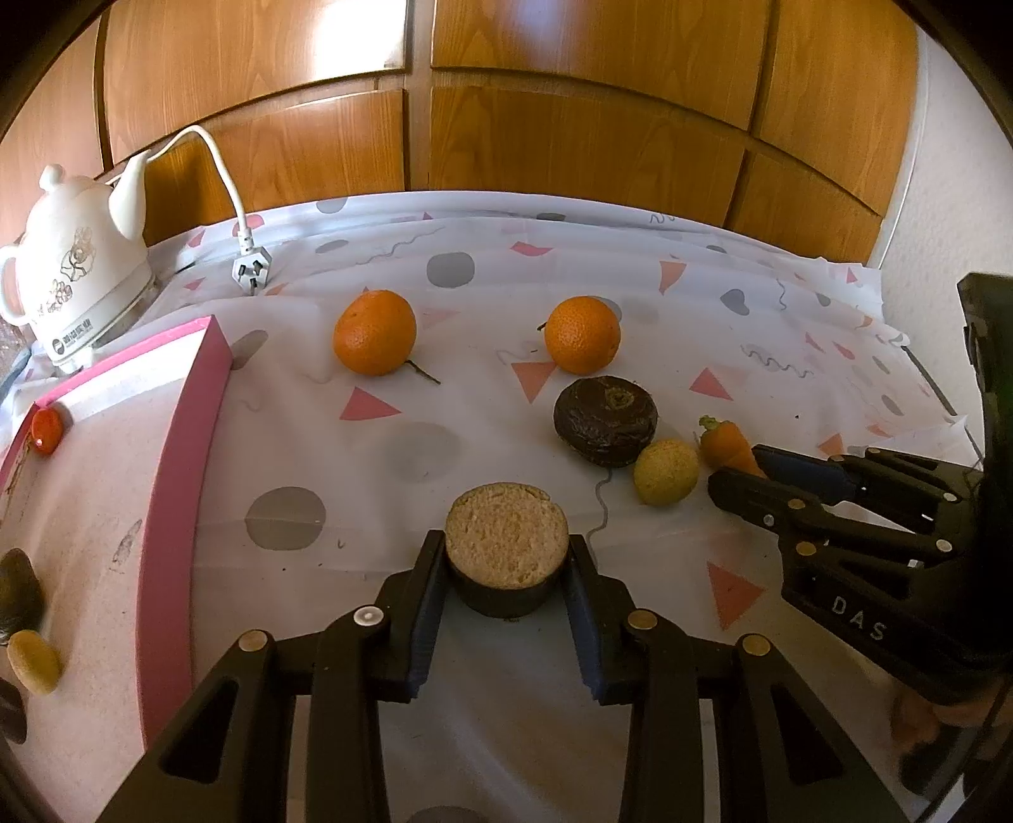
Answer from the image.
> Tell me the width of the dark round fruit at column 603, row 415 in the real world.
About 3.8 cm across.
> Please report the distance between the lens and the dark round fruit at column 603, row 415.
About 14.4 cm from the camera.
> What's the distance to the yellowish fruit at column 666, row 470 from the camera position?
Roughly 13.2 cm from the viewpoint.
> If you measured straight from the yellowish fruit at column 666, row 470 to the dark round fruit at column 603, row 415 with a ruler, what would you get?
Roughly 3.2 cm in a straight line.
